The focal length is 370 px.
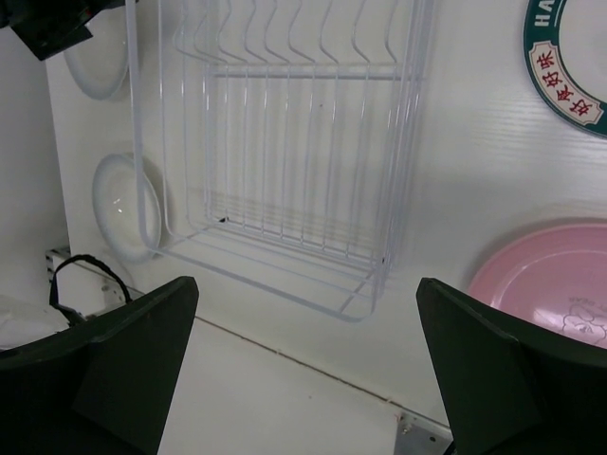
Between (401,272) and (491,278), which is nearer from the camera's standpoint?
(491,278)

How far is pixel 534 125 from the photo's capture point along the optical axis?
12.29 inches

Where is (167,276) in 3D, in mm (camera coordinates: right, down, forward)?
(-242, 75, 631)

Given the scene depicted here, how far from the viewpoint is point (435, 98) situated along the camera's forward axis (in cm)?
34.8

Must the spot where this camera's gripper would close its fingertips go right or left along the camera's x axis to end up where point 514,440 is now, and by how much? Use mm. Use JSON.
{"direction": "right", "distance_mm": 47}

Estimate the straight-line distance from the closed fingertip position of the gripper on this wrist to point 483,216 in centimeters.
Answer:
26.3

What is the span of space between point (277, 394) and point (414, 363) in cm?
22.6

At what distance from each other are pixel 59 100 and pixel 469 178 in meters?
0.735

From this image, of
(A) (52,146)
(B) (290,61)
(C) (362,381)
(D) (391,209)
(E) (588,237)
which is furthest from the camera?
(A) (52,146)

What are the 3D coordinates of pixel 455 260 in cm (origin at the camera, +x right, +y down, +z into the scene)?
(14.5, 2.8, 37.3)

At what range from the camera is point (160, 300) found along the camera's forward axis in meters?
0.116

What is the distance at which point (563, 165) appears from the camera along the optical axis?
30.7 cm

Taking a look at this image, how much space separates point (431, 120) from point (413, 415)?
333 mm

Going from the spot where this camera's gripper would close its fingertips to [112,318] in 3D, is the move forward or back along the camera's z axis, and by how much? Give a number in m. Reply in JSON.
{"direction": "back", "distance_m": 0.050}

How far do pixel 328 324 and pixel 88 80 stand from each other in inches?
22.05

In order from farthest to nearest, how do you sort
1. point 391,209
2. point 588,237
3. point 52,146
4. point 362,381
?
point 52,146 > point 362,381 > point 391,209 > point 588,237

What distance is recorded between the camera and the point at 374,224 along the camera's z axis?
0.410 m

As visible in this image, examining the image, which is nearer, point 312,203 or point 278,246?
point 312,203

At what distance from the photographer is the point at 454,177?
0.355m

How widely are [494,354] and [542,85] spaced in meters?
0.288

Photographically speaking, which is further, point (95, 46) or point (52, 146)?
point (52, 146)

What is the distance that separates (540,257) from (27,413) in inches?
14.19

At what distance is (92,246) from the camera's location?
742 millimetres

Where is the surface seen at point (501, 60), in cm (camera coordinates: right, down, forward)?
(16.2, -14.6, 31.4)

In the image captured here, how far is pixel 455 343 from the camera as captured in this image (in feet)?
0.365

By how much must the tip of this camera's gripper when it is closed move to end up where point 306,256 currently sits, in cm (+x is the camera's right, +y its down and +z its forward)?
(-0.2, 0.9, 32.0)

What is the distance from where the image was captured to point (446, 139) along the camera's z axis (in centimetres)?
35.2
